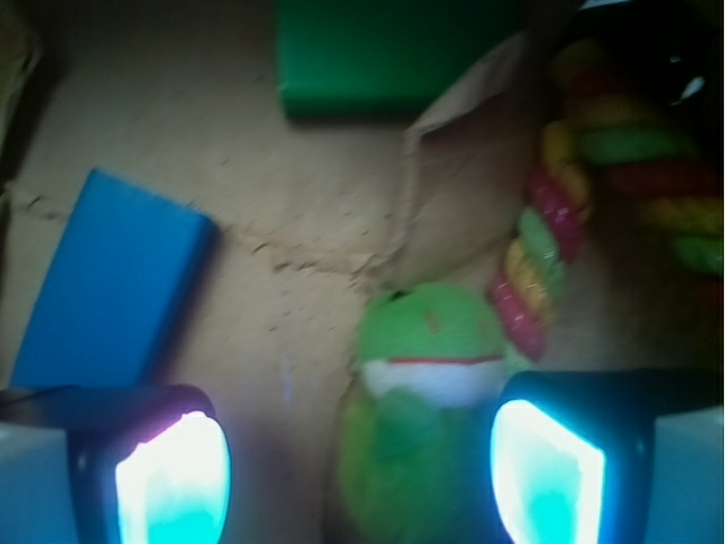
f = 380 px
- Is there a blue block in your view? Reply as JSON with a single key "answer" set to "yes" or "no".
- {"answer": "yes"}
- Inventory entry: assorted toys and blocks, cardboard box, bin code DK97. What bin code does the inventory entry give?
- DK97
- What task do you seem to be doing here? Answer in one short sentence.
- I seem to be reaching down to pick something up from among a few toys and blocks on cardboard.
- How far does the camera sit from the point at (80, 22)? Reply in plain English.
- Around 9.6 centimetres.
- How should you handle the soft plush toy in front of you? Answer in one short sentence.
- Close the gripper gently around its body, since it is soft and will squash easily.
